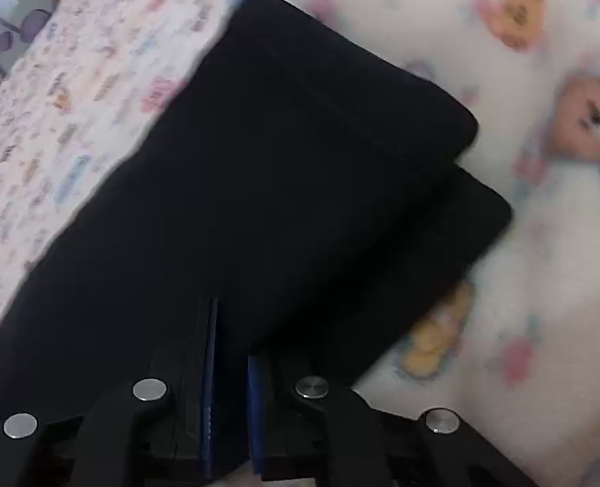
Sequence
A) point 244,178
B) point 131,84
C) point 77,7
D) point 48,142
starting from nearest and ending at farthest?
point 244,178
point 131,84
point 48,142
point 77,7

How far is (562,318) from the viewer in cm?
7.5

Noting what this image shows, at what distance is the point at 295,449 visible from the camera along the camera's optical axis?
68 mm

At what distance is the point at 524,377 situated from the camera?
78 mm

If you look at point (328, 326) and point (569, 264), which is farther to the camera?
point (328, 326)

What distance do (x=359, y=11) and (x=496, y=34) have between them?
0.058m

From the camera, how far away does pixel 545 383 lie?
0.241 ft

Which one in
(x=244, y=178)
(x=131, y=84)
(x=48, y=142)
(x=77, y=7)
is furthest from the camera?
(x=77, y=7)

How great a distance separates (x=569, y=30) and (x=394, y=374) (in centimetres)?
10.0

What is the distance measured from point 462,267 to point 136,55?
0.306 m

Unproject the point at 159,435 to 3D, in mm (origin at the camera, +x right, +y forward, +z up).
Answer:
(-24, 67, -36)

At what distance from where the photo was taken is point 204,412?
7.3 centimetres

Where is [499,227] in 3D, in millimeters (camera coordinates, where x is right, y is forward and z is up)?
(47, 91, 3)

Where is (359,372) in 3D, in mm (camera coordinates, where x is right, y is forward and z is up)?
(15, 100, -32)

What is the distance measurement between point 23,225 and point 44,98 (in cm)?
28.6

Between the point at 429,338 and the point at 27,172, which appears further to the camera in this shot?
the point at 27,172

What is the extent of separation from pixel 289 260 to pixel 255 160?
3.9 centimetres

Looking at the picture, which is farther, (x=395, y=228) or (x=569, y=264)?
(x=395, y=228)

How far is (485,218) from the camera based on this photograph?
9.3cm

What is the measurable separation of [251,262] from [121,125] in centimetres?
18.7

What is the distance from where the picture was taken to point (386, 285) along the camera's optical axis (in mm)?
102

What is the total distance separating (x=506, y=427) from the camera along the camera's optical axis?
0.250 ft

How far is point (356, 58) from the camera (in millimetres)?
116
